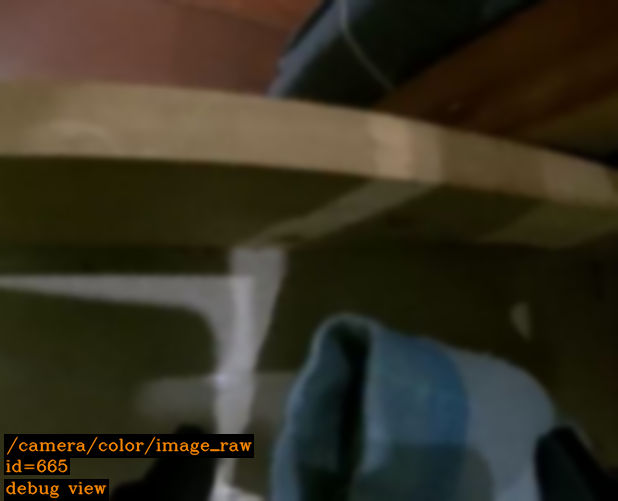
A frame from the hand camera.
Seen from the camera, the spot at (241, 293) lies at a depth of 14.7 cm.
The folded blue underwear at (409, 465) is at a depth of 9.7 cm.
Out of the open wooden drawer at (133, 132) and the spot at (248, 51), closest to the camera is the open wooden drawer at (133, 132).
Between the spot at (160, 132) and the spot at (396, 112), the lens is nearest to the spot at (160, 132).
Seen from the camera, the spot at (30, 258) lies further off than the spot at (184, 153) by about 4.4 cm.
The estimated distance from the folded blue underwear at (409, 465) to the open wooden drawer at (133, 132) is 8.2 cm.
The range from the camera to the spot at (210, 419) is 14.0 cm.
